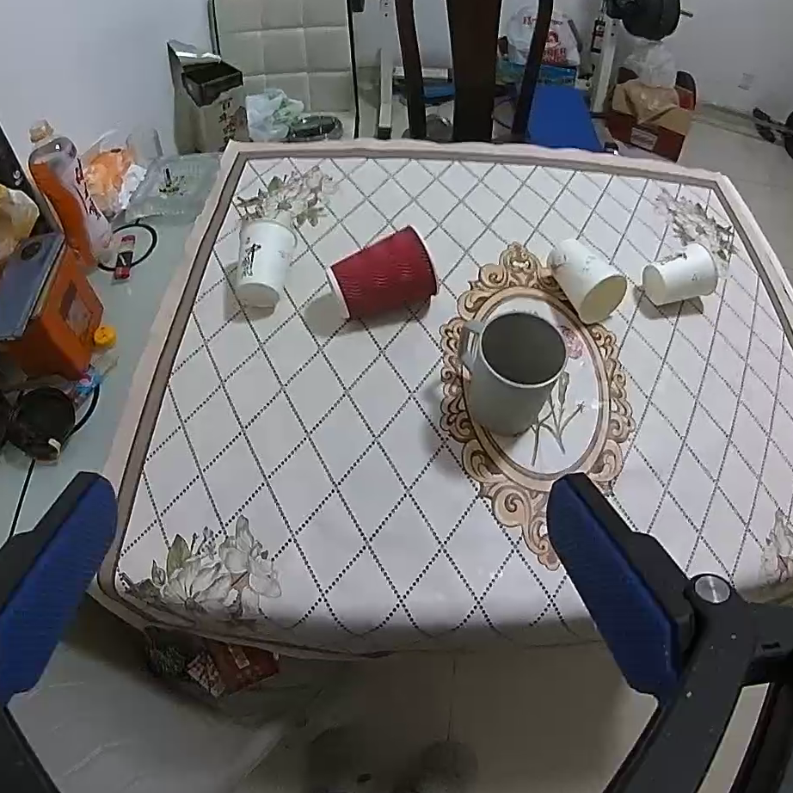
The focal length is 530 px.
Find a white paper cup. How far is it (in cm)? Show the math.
Position in the image: (264, 241)
Opposite edges: (260, 307), (270, 219)
Apparent size = √((270 - 260)² + (307 - 219)²) = 89 px
True size ≈ 10.7 cm
Distance = focal length · true size / apparent size = 530 · 10.7 / 89 = 63.7 cm
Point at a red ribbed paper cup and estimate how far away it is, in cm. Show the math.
Position in the image: (384, 276)
Opposite edges: (339, 300), (428, 257)
Apparent size = √((428 - 339)² + (300 - 257)²) = 99 px
True size ≈ 10.6 cm
Distance = focal length · true size / apparent size = 530 · 10.6 / 99 = 56.7 cm
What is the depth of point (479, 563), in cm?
42.1
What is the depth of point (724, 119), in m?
2.17
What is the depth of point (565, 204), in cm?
70.9
